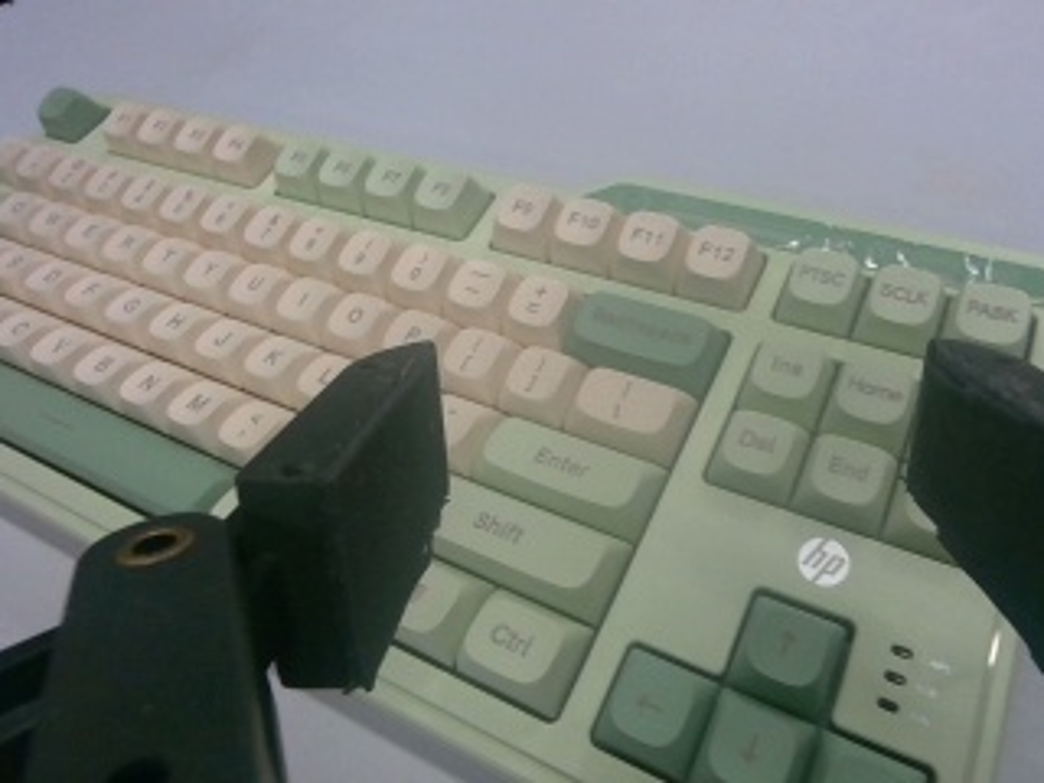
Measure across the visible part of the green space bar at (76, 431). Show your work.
True size ~ 1.9 cm
Edges: (59, 470), (90, 402)
Size in pixels = sqrt((90 - 59)**2 + (470 - 402)**2) = 75 px
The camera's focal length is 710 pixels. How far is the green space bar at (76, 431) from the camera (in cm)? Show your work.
Depth = focal length * true size / size in pixels = 710 * 1.9 / 75 = 18.0 cm
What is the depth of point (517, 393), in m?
0.169
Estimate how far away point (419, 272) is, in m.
0.191
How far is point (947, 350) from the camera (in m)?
0.095
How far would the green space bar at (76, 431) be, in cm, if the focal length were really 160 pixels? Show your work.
Depth = focal length * true size / size in pixels = 160 * 1.9 / 75 = 4.1 cm
